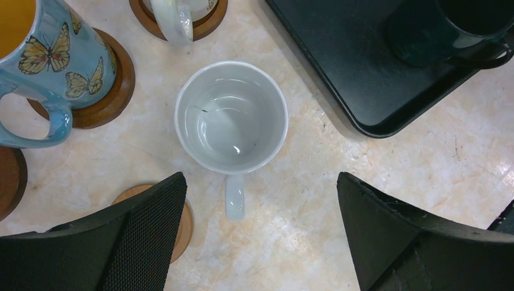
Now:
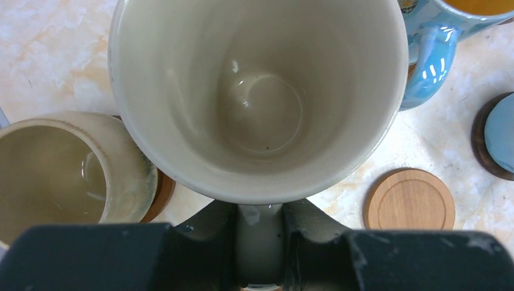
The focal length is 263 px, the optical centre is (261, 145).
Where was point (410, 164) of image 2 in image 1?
[142, 180]
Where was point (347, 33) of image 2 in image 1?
out of view
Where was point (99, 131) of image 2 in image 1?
out of view
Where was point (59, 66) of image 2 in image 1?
out of view
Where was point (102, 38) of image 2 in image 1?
out of view
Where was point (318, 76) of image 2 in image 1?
out of view
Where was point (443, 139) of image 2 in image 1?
[169, 150]
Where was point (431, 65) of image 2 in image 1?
out of view
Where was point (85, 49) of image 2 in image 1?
out of view
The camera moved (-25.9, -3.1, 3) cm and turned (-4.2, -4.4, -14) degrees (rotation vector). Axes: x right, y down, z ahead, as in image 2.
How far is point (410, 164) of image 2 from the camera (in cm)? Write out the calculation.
Match in image 1: (142, 180)
Lens distortion: small
With the camera's turn undone = (142, 180) rotated by (4.2, 4.4, 14) degrees = (163, 134)
Parallax in x = 163 - 410 = -247 px
Pixels from centre = 163 - 261 = -98 px
Depth = (focal length * move right - pixels from centre * move ahead) / parallax = (263 * (-25.9) - (-98) * 3) / (-247) = (-6811.7 - (-294)) / (-247) = -6517.7 / (-247) = 26.4 cm
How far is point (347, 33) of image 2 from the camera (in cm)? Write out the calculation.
Match in image 1: out of view, so can't triangulate
Estimated depth: about 9.8 cm
